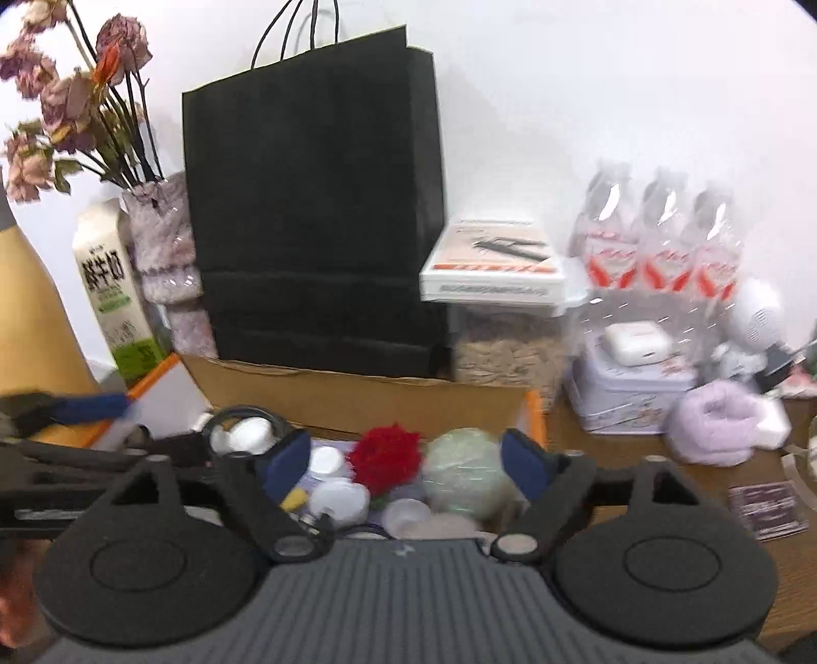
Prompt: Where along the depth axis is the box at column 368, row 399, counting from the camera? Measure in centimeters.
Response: 29.0 cm

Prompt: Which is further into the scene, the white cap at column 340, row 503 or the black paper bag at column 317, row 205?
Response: The black paper bag

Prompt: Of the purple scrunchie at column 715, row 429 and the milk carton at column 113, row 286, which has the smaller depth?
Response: The purple scrunchie

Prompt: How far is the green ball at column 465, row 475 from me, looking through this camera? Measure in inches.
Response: 8.7 in

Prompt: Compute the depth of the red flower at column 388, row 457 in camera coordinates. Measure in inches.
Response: 9.9 in

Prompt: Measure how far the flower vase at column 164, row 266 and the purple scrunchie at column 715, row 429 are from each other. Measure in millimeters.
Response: 561 mm

